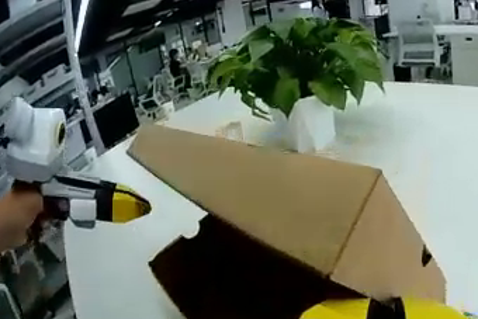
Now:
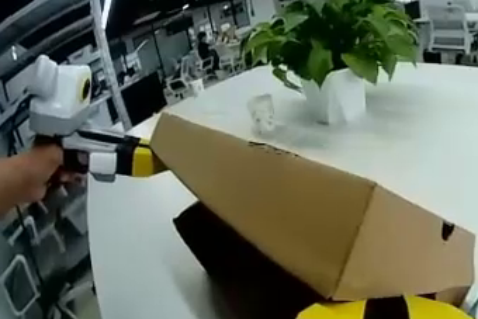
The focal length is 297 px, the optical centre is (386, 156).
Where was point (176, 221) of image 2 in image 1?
[152, 264]
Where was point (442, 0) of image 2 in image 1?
[411, 14]
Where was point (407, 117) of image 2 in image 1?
[376, 142]
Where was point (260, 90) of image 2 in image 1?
[230, 117]
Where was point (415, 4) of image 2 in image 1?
[384, 18]
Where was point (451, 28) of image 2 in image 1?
[421, 42]
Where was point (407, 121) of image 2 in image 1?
[376, 147]
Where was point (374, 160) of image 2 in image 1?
hidden
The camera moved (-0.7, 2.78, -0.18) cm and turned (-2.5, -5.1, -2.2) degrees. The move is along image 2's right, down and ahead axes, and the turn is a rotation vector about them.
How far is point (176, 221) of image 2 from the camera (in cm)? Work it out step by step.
Match in image 1: (152, 264)
Lens distortion: too large to triangulate
Depth ≈ 27.5 cm
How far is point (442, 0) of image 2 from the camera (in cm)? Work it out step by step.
Match in image 1: (411, 14)
Lens distortion: too large to triangulate
Depth ≈ 467.5 cm
